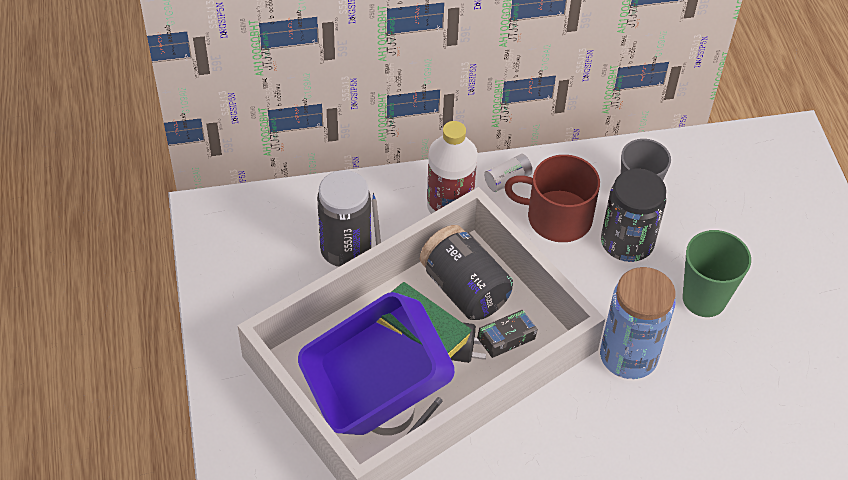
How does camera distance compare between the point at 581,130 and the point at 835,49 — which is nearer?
the point at 581,130

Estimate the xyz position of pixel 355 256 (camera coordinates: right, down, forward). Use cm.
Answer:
(-9.1, 2.2, 185.4)

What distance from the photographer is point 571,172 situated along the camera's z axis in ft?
6.307

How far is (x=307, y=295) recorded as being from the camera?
175.8 centimetres

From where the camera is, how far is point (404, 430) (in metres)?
1.728

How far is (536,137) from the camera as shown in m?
2.509

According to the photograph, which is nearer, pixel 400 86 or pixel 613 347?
pixel 613 347

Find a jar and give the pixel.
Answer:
[466, 272]

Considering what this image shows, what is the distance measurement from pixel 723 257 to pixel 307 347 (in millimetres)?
564

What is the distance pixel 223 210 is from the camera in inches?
75.95

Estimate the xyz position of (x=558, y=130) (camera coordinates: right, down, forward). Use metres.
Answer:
(0.242, -0.197, 2.504)

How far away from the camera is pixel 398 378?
1.702 m

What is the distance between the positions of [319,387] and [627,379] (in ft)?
1.306

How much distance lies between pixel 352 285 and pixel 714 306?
47.3cm

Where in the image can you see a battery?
[507,171]

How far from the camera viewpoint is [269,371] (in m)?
1.706

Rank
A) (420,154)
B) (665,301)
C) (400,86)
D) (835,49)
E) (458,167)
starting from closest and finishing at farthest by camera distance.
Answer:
(665,301), (458,167), (400,86), (420,154), (835,49)

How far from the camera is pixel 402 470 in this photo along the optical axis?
167.5 cm

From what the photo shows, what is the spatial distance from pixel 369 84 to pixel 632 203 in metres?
0.664
